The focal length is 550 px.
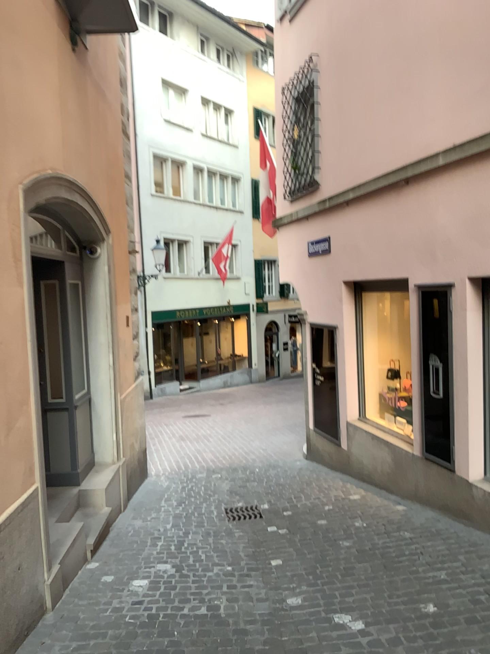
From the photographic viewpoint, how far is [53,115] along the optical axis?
158 inches

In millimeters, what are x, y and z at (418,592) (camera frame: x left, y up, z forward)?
(-1094, -1695, 3467)

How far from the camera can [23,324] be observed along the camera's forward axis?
3.21 meters

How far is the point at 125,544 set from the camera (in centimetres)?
453

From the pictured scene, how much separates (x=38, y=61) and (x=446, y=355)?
393 centimetres

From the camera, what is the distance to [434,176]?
4.78 m

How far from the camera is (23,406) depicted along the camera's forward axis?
10.4 feet

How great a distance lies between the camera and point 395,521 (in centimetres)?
486

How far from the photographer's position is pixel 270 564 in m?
4.09

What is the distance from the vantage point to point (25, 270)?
3.21 metres

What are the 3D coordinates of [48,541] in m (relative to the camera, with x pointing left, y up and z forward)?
(1.31, -1.43, 3.62)

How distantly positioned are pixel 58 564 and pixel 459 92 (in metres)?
4.72

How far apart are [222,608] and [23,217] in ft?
8.76

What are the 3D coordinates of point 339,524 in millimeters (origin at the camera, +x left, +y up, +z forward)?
(-836, -1776, 4895)

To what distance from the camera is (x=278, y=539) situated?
15.1 feet

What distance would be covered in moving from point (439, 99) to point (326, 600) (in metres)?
4.03

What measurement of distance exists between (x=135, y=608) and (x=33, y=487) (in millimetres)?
1016
